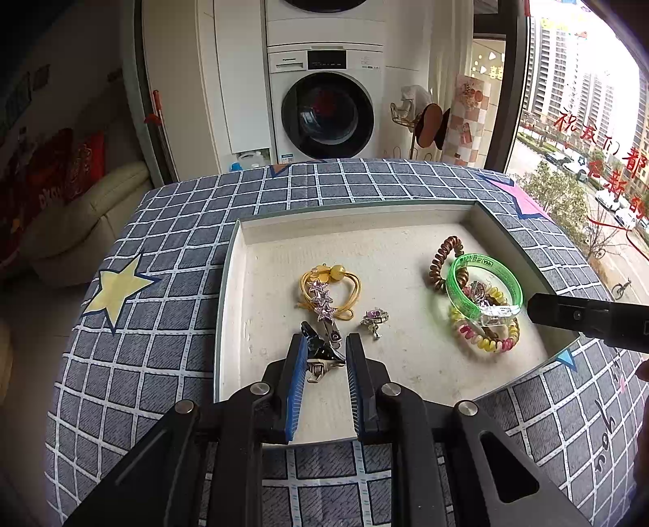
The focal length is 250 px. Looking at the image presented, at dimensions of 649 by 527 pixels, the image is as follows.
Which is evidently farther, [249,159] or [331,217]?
[249,159]

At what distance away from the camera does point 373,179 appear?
0.368 meters

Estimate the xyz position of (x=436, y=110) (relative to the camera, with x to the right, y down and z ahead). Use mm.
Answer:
(506, -776, 889)

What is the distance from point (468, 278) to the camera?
0.673 ft

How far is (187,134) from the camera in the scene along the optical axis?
31.98 inches

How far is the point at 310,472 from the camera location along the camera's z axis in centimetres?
12.0

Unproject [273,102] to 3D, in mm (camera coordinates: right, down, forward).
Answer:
(-282, -909, 1051)

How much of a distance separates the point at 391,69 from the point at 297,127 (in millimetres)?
616

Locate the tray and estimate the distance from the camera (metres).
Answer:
(406,353), 0.173 metres

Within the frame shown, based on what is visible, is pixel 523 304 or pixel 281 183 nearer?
pixel 523 304

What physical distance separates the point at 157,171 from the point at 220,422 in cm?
129.7

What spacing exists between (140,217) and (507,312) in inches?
19.71

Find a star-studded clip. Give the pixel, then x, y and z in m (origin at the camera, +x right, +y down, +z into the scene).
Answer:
[323, 304], at (-0.003, 0.021, 0.190)

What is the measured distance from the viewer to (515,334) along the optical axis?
0.522 ft

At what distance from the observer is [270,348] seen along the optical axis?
18.0 centimetres

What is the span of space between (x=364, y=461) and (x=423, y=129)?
127.6 cm

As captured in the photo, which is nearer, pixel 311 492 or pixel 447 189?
pixel 311 492

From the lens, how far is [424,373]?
0.161 meters

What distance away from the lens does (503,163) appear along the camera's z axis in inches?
35.83

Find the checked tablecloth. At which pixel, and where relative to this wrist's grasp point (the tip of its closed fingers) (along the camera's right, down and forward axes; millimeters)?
(170, 260), offset (-185, -55, 123)
